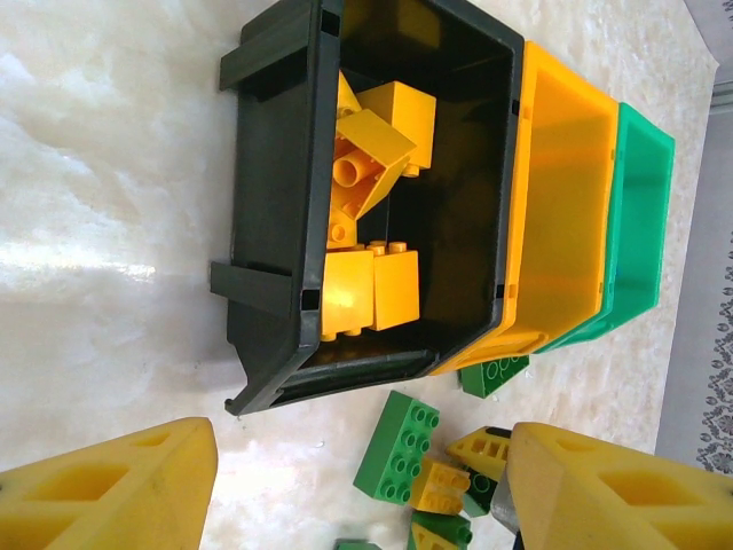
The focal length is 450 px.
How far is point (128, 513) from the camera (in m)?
0.061
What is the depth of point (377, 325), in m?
0.230
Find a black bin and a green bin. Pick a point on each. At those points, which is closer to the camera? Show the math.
Black bin: at (275, 172), depth ≈ 17.4 cm
Green bin: at (641, 218), depth ≈ 38.5 cm
Comparison: 17.4 < 38.5
Closer to the camera: black bin
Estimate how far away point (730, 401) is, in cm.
69.3
